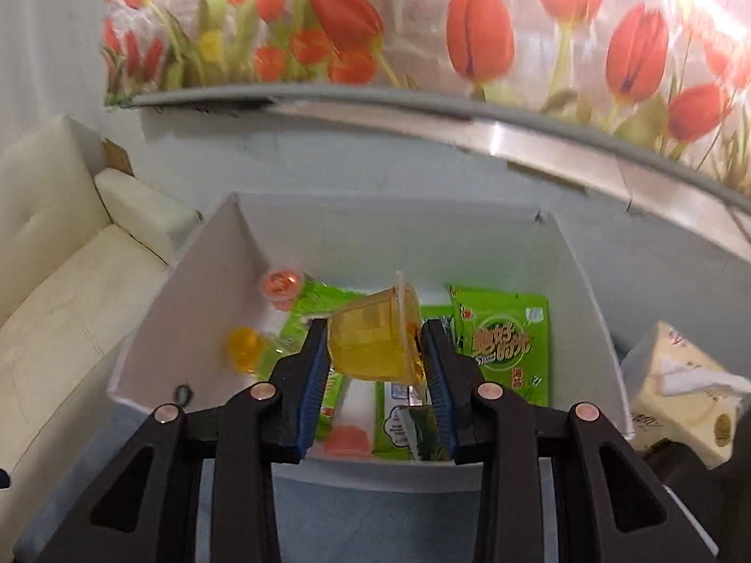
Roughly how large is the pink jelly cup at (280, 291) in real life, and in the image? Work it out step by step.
Physical size ≈ 4.0 cm
Endpoints: (277, 309), (285, 269)
Size in the image = √((285 − 277)² + (309 − 269)²) = 41 px
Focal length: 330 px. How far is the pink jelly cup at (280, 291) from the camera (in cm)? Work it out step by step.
Depth = focal length × physical size / size in the image = 330 × 4.0 / 41 = 32.2 cm
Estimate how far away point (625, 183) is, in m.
0.281
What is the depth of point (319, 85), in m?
0.316
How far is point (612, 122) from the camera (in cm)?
22.3
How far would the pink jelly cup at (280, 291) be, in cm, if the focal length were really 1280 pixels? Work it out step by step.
Depth = focal length × physical size / size in the image = 1280 × 4.0 / 41 = 124.9 cm
